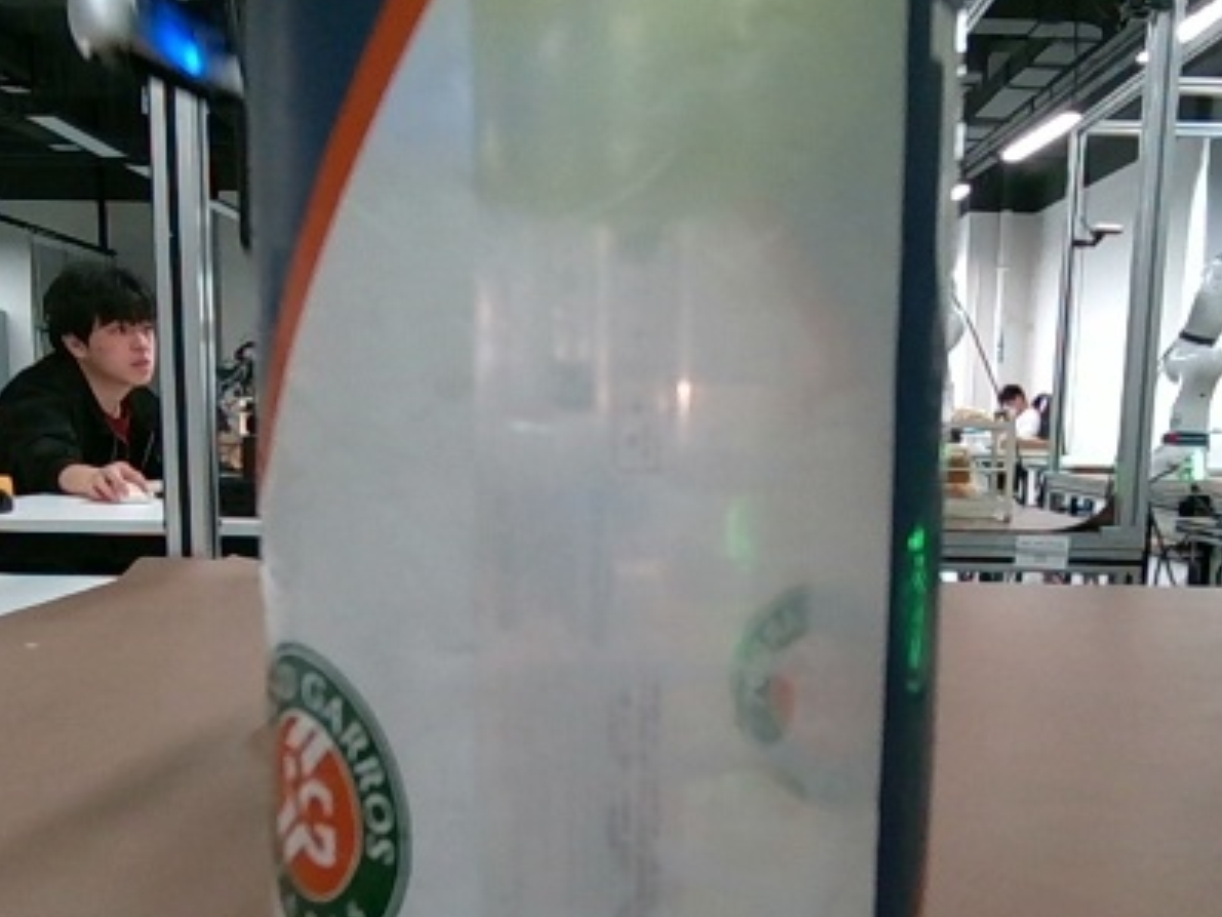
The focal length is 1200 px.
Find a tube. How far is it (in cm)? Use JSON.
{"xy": [611, 626], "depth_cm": 9.9}
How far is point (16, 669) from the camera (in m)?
0.711
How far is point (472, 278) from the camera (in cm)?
9.5
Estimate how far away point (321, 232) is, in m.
0.100
